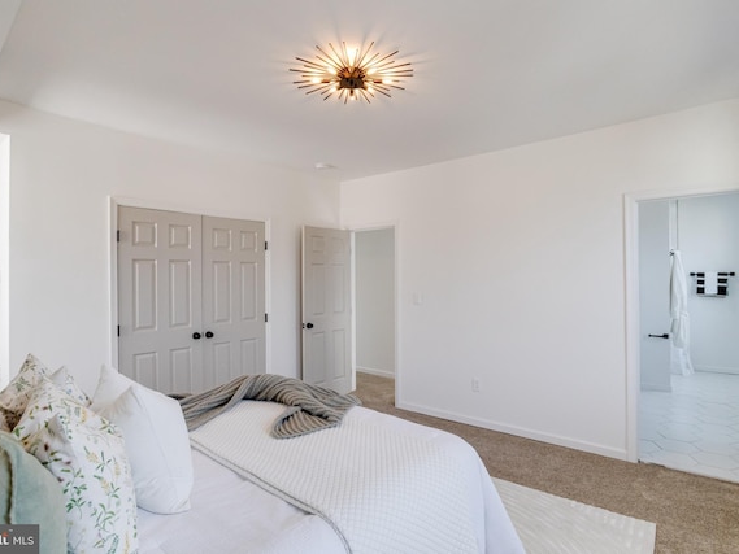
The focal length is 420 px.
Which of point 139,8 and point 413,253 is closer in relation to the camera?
point 139,8

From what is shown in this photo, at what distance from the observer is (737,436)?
360 cm

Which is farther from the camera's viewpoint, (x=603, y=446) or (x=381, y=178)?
(x=381, y=178)

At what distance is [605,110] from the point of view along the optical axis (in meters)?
2.92

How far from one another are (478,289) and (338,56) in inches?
97.1

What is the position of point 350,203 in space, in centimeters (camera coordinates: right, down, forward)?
(-23, -88, 491)

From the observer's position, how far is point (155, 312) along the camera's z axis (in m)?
3.36

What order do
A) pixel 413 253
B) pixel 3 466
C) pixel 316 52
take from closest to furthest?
1. pixel 3 466
2. pixel 316 52
3. pixel 413 253

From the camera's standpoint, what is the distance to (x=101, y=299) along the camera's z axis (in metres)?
3.07

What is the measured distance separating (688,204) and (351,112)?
5906mm

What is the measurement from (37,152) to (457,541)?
11.1ft

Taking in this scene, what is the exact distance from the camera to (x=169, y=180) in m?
3.47

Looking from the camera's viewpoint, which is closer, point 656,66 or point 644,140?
point 656,66

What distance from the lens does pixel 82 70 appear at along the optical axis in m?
2.28

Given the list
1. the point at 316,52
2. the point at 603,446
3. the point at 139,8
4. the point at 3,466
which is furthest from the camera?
the point at 603,446

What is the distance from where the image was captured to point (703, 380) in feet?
18.4

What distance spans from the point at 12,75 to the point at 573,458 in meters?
4.45

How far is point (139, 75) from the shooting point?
2356 millimetres

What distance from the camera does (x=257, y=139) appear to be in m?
3.46

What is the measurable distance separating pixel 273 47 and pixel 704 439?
4.44m

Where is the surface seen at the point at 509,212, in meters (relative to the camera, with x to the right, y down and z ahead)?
(1.26, -0.58, 3.74)

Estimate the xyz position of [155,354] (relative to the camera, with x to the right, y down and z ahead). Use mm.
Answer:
(-1744, 633, 3357)

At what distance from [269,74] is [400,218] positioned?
2343 mm
